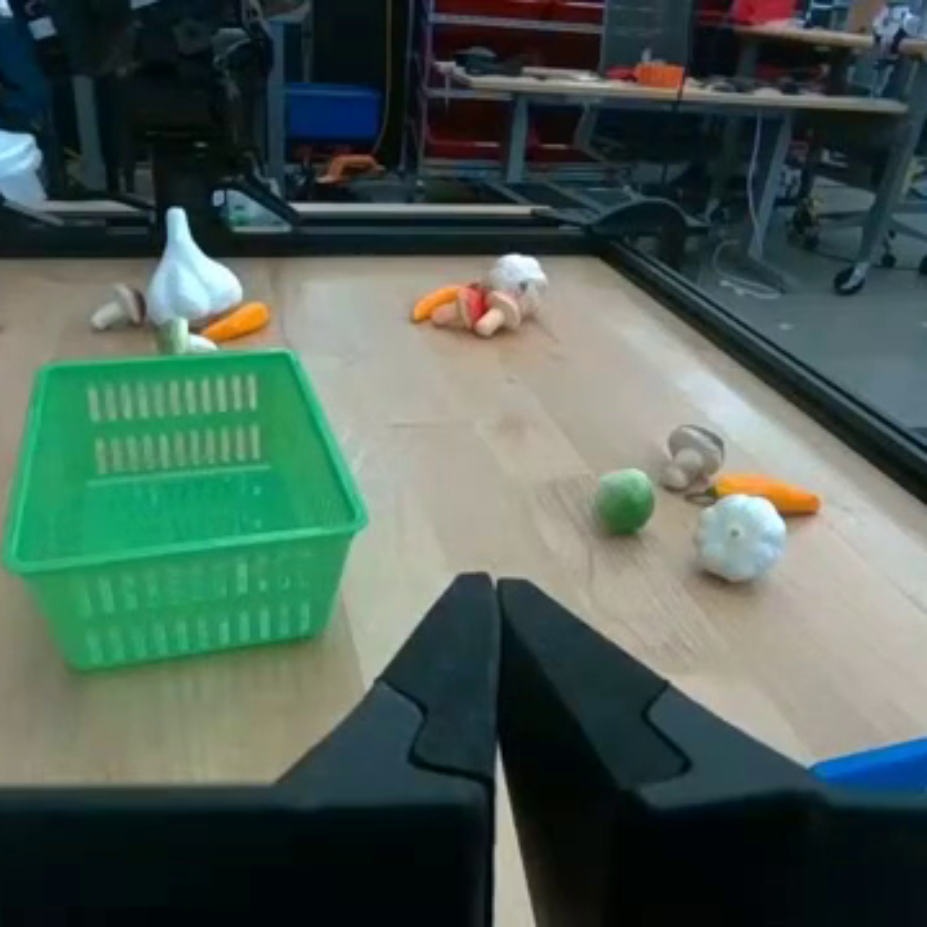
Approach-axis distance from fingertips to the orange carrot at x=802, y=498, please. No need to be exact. 27 cm in the pointing direction.
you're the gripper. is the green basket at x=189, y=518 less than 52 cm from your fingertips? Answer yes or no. yes
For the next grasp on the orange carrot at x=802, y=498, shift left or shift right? Easy: right.
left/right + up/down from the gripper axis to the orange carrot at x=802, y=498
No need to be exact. It's 17 cm right and 10 cm down.
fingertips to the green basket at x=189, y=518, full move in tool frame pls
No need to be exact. Shift 11 cm left, 9 cm down and 24 cm forward.
